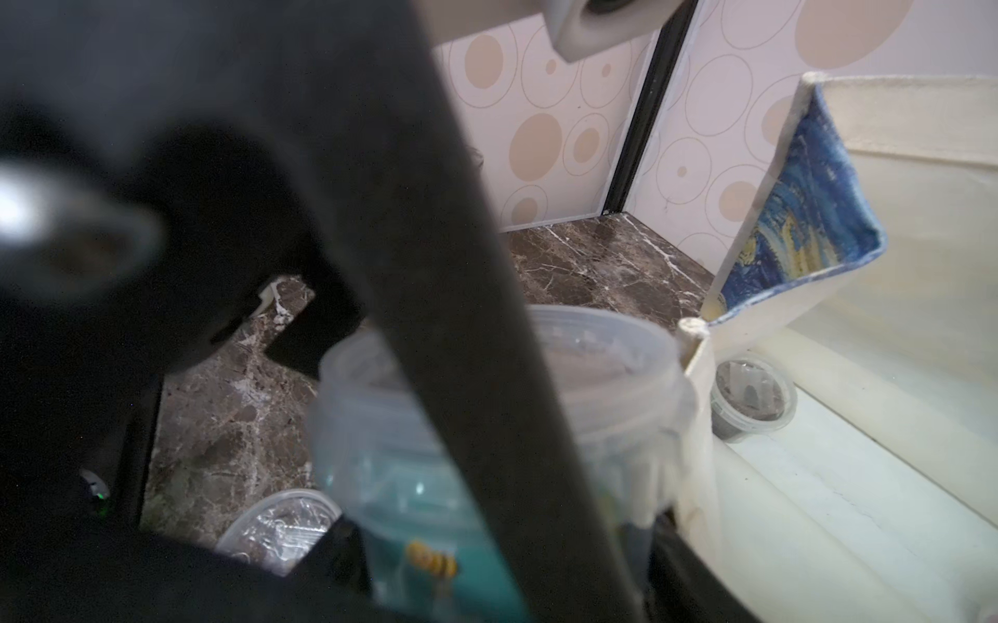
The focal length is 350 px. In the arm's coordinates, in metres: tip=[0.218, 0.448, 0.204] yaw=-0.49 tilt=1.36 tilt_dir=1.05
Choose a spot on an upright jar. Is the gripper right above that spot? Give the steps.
Upright jar: pixel (753, 399)
Spot straight below the gripper: below the picture
Error right in the picture ~ 0.243 m
Error up in the picture ~ 0.151 m
Picture right, in the arm's axes = (cos(yaw), sin(yaw)) = (cos(-0.49), sin(-0.49)) = (0.882, -0.471)
Picture up, in the arm's axes = (-sin(yaw), cos(yaw)) = (0.471, 0.882)
Move = error right * picture right + error up * picture up = 0.243 * (0.882, -0.471) + 0.151 * (0.471, 0.882) = (0.285, 0.019) m
New position = tip + move = (0.218, 0.448) + (0.285, 0.019) = (0.503, 0.467) m
Length of the move = sqrt(0.285**2 + 0.019**2) = 0.286 m
Lined up (within 0.02 m)? 0.286 >= 0.02, so no
